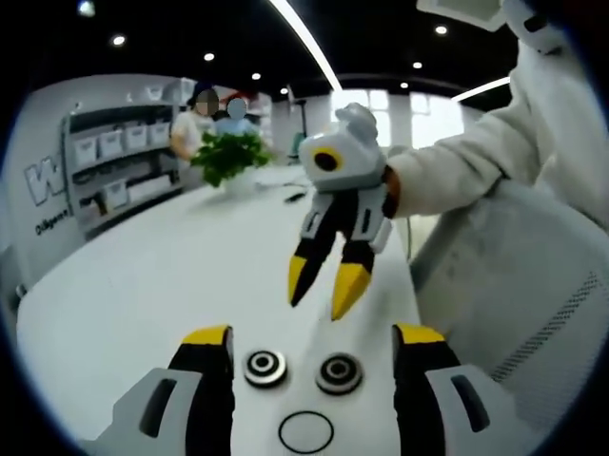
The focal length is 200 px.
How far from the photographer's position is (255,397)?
135 millimetres

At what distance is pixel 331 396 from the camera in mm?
137

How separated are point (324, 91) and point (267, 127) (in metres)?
1.849

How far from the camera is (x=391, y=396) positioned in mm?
127

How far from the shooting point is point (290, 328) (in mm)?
218

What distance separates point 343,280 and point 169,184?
2797 millimetres

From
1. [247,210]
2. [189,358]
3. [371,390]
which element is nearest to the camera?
[189,358]

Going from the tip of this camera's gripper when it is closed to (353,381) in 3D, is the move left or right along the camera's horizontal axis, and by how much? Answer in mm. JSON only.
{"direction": "right", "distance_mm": 34}

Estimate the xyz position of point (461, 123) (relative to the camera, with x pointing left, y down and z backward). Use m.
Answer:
(-3.984, -2.896, -3.603)

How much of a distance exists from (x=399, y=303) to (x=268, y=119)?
15.925ft

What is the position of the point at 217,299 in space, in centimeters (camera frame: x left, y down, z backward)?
(13.4, 9.6, -26.3)

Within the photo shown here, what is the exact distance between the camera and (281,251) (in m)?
0.385

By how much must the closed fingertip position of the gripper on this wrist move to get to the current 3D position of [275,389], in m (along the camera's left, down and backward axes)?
(0.035, 0.086, -0.029)

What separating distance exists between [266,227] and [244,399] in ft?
1.333

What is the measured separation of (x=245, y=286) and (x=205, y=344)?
22.1 cm

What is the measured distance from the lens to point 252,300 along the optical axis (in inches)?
10.35

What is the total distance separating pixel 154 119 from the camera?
1717 millimetres

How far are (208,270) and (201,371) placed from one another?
31.1 cm

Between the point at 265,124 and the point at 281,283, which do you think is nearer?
the point at 281,283

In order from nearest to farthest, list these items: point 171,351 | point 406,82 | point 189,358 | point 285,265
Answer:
point 189,358 → point 171,351 → point 285,265 → point 406,82

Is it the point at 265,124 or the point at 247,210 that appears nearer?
the point at 247,210

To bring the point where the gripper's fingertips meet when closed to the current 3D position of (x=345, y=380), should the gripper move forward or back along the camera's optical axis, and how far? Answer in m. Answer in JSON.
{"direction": "forward", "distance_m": 0.021}

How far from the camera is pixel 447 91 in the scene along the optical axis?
10.843ft

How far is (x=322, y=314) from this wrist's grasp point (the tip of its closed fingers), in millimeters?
127

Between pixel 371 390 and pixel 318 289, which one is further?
pixel 318 289

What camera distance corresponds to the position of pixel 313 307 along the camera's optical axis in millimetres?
247

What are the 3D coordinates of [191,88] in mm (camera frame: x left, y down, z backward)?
(1635, -2026, -1917)
